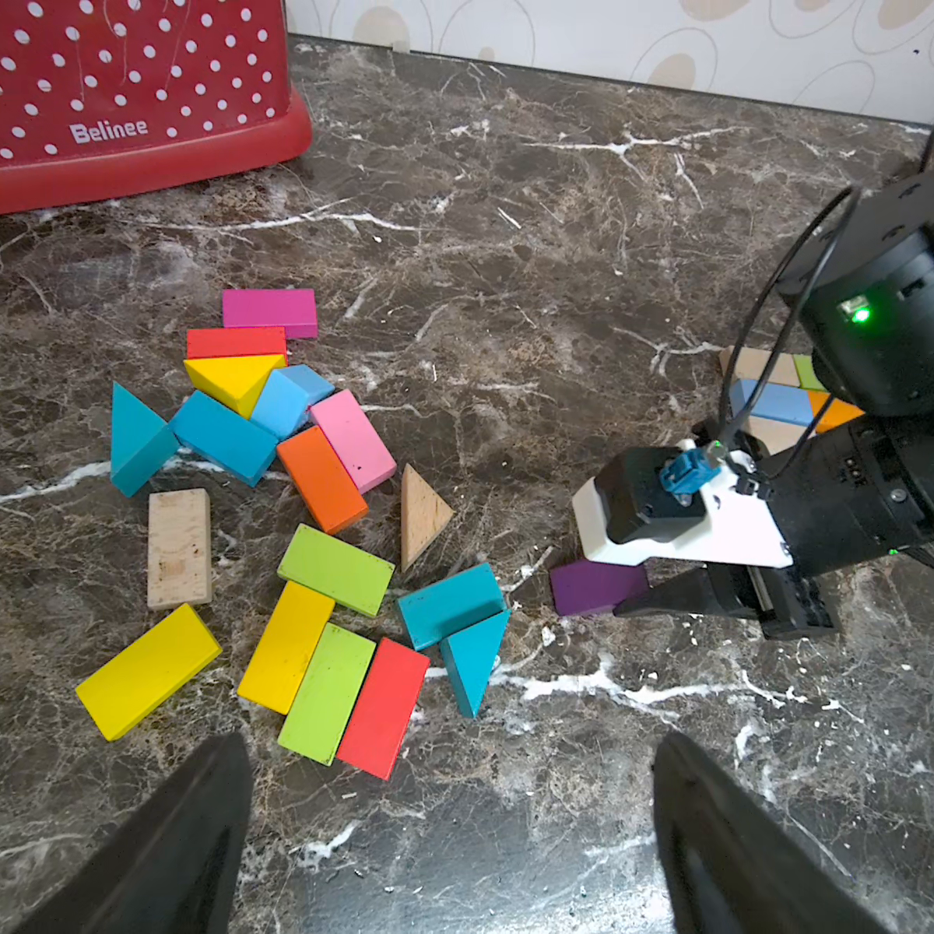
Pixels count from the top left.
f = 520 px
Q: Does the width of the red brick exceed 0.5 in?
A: Yep.
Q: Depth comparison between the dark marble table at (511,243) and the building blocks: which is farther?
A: The dark marble table.
